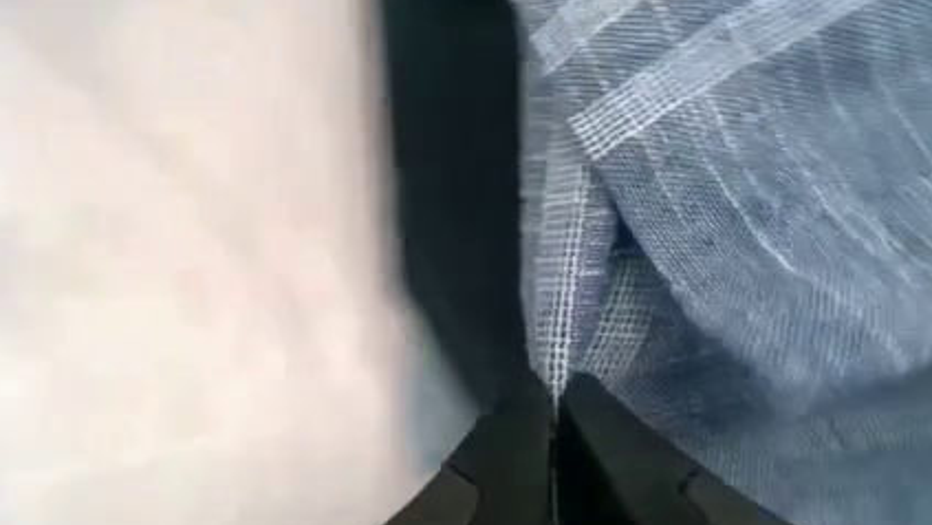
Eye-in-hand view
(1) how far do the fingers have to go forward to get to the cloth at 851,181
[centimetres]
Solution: Estimated 2.1 centimetres.
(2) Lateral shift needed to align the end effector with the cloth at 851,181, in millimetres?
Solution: Probably 51 millimetres right.
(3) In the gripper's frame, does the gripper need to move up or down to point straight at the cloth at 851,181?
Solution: You'd move up.
